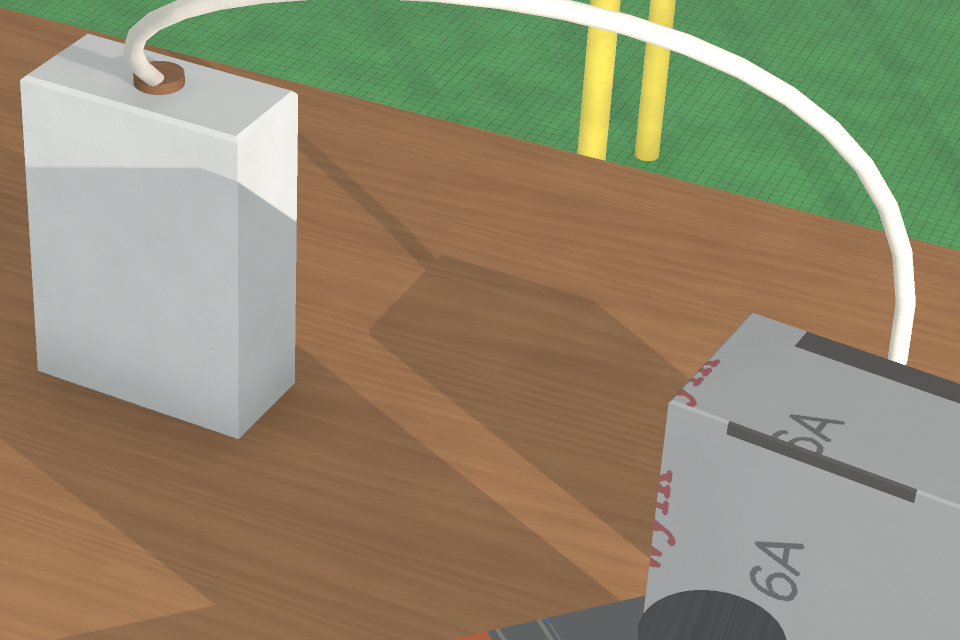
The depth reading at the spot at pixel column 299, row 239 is 46.4 inches.
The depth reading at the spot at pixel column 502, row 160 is 49.5 inches.
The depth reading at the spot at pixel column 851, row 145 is 33.9 inches.
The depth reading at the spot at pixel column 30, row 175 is 39.7 inches.
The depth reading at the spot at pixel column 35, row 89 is 38.7 inches.
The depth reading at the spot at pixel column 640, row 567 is 38.3 inches.
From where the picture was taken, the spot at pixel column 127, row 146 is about 38.4 inches away.
